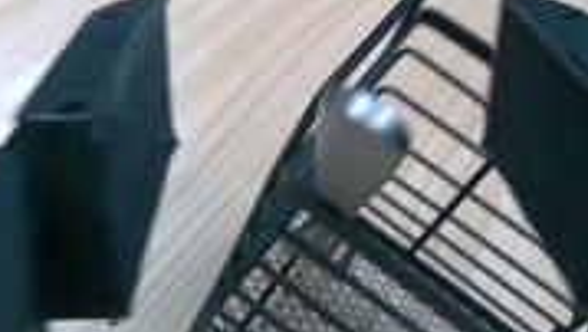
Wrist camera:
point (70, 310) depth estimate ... 9 cm
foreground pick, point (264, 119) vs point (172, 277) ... Point (172, 277)
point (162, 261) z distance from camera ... 28 cm
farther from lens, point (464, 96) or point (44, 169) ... Point (464, 96)
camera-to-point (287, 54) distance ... 36 cm
